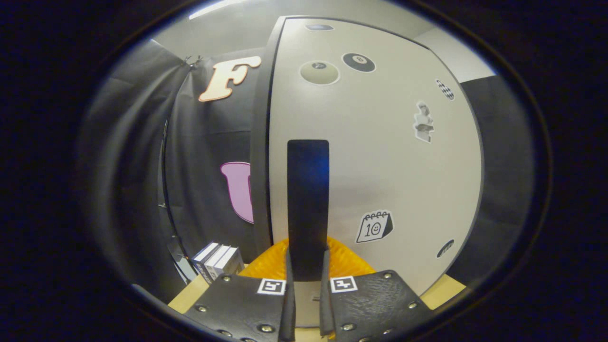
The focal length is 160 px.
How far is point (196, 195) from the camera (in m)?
0.483
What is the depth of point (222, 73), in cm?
43.4
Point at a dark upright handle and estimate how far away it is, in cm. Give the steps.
Position in the image: (308, 204)
Endpoints: (287, 210), (328, 210)
Size in the image = 328 - 287 = 41 px
Actual size: about 2.9 cm
Depth = focal length * actual size / size in the image = 160 * 2.9 / 41 = 11.3 cm
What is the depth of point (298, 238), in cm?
10.9
